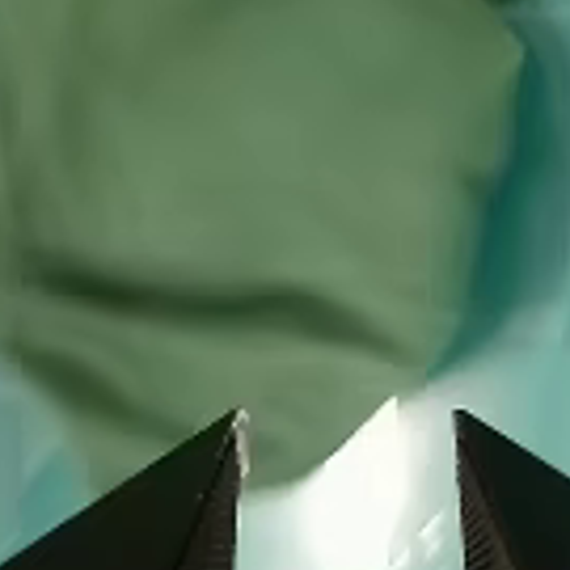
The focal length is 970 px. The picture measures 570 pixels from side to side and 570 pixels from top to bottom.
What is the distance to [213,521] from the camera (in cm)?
17.0

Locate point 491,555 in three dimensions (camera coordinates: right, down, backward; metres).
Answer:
(0.036, 0.047, -0.167)

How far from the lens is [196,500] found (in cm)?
15.8

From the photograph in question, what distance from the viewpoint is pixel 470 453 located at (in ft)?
0.577

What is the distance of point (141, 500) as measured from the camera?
15.2cm

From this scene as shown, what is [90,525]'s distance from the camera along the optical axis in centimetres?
14.3

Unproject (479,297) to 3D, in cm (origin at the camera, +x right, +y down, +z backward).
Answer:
(7.1, 0.5, -35.3)

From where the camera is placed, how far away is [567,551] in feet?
0.439

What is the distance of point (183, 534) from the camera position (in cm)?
15.1

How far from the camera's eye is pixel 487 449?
173 mm

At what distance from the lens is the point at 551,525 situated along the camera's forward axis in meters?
0.141
